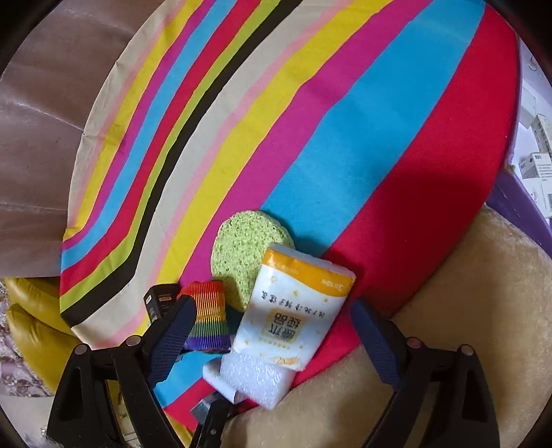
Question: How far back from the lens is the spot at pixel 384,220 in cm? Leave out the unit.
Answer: 11.7

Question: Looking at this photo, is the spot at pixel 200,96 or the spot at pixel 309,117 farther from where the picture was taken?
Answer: spot at pixel 200,96

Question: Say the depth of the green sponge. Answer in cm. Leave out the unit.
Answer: 16.0

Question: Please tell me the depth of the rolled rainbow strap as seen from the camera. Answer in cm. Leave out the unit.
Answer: 13.9

